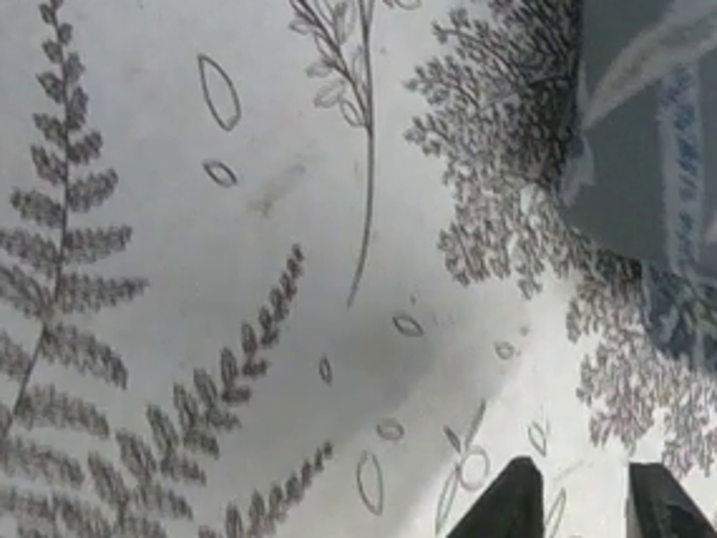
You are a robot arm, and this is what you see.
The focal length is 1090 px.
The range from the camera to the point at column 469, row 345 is 6.6 inches.
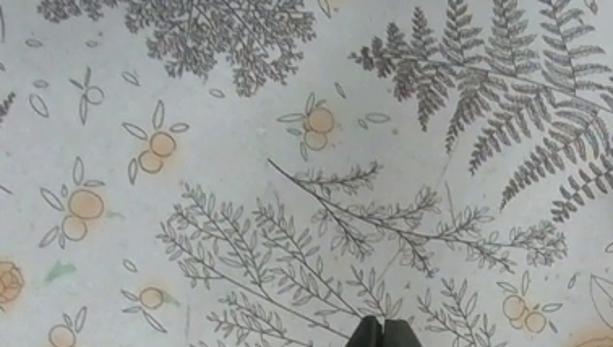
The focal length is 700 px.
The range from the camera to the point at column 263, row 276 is 10.7 inches.
